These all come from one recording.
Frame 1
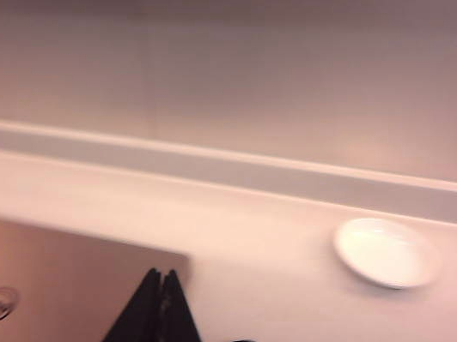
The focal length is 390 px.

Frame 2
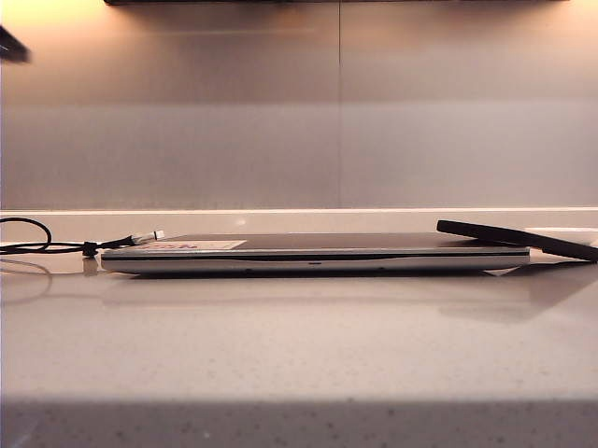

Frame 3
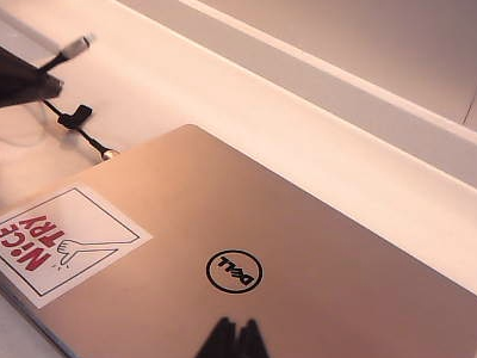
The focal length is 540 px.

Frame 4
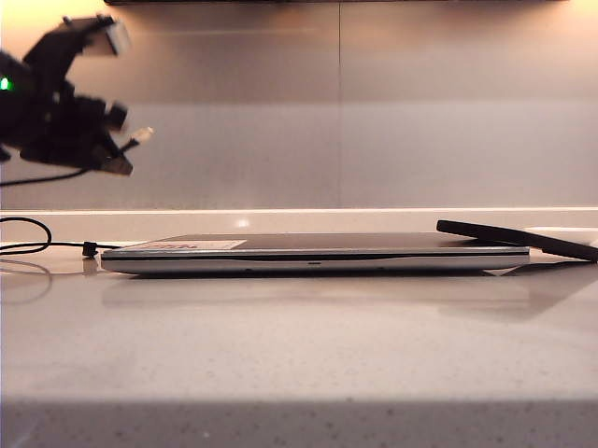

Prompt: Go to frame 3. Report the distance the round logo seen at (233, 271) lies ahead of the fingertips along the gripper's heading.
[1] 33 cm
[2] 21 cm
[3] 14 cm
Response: [2] 21 cm

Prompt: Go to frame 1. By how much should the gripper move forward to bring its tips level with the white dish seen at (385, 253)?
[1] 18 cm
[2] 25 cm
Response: [2] 25 cm

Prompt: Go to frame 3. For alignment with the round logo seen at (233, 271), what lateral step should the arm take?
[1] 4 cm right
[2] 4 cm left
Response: [2] 4 cm left

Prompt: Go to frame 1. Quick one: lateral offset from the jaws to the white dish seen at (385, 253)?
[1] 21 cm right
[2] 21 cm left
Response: [1] 21 cm right

